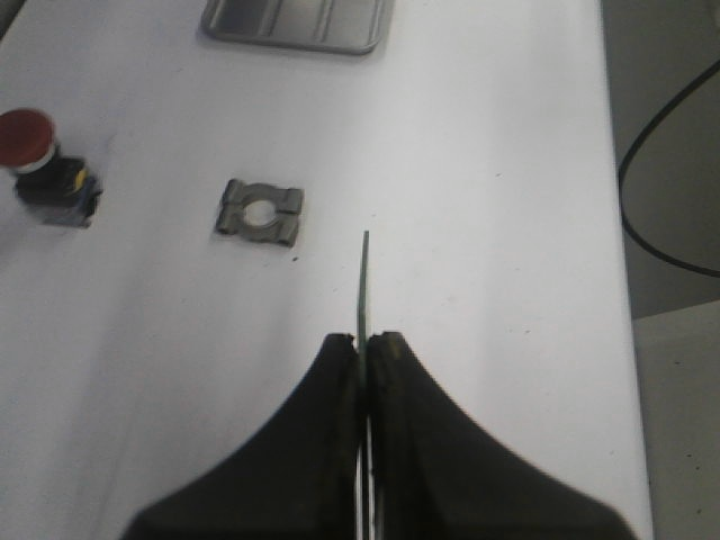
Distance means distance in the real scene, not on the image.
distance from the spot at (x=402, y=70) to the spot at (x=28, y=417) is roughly 35 cm
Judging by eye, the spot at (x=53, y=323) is 34 cm from the camera.
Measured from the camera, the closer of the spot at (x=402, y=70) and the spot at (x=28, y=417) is the spot at (x=28, y=417).
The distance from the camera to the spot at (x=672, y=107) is 43 cm.
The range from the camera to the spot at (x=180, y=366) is 33 cm.
